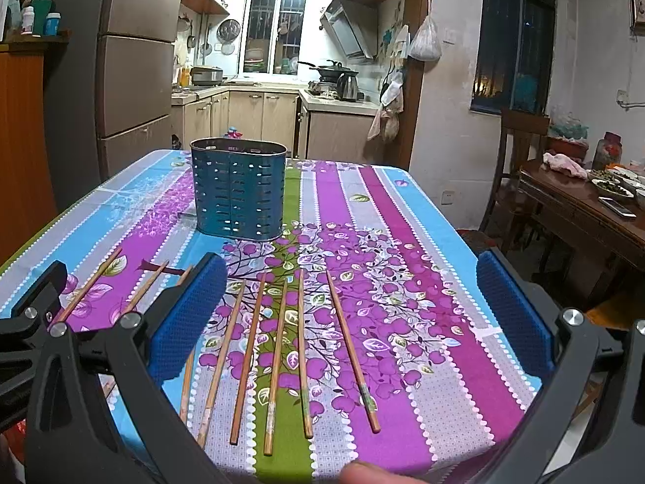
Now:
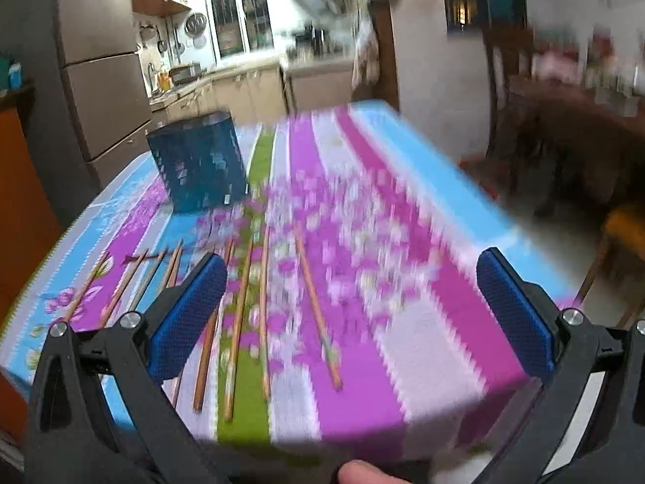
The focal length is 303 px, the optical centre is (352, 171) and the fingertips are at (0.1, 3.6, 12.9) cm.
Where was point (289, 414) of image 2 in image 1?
[330, 453]
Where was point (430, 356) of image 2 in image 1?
[453, 410]
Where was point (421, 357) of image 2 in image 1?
[445, 410]
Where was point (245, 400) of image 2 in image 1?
[285, 438]
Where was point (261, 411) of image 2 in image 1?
[303, 449]
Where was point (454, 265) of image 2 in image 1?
[473, 335]
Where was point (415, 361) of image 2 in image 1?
[441, 413]
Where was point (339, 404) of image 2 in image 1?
[376, 445]
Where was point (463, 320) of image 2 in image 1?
[480, 386]
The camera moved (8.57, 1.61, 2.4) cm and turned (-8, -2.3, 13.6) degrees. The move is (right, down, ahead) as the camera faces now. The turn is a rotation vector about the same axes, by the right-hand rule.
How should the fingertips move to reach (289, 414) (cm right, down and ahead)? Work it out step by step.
Same point in image 1: (330, 453)
Lens distortion: too large to triangulate
Depth ≈ 16.5 cm
Right of the camera ≈ -4.6 cm
Down from the camera ≈ 17.8 cm
Offset = (right, down, depth) - fingertips = (-4.6, 17.8, 16.5) - (0.1, 3.6, 12.9) = (-4.7, 14.2, 3.6) cm
Between the fingers? no
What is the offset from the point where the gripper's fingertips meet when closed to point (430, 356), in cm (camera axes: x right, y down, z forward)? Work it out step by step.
Same point in image 1: (453, 410)
Lens distortion: too large to triangulate
Depth ≈ 20.0 cm
Right of the camera ≈ 6.1 cm
Down from the camera ≈ 14.5 cm
Offset = (right, down, depth) - fingertips = (6.1, 14.5, 20.0) - (0.1, 3.6, 12.9) = (6.0, 10.9, 7.1) cm
Between the fingers? no
